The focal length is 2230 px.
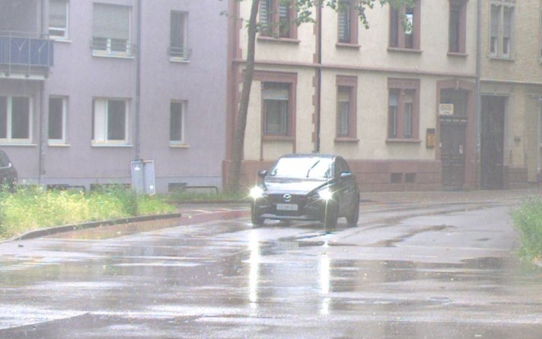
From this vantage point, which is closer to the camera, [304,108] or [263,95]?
[263,95]

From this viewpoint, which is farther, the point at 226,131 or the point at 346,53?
the point at 346,53

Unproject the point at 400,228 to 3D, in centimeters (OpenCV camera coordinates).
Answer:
(161, 73, 2778)

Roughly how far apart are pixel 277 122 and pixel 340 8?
5556mm

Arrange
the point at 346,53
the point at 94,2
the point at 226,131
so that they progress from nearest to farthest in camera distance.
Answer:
1. the point at 94,2
2. the point at 226,131
3. the point at 346,53

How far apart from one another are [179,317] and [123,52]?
1975 inches

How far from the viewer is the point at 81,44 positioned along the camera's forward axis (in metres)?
66.2

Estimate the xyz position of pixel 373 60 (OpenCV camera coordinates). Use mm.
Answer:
(3619, -3859, 79218)

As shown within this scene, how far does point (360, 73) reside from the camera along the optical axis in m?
78.6

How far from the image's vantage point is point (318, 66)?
76.2 metres

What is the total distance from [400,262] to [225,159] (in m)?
44.8

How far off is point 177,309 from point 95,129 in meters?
48.1

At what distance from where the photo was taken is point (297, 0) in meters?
75.2

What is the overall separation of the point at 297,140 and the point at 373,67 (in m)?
5.45

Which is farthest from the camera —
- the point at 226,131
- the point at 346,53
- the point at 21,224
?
the point at 346,53

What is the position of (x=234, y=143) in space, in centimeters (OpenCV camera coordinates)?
(-117, -84, 7262)

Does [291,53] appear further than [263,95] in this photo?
Yes

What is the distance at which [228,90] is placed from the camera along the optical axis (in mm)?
72320

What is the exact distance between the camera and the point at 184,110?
7042 cm

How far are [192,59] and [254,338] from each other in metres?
54.5

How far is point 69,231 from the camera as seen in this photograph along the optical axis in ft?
124

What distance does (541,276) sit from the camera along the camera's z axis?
27404 millimetres

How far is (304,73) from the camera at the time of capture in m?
75.6
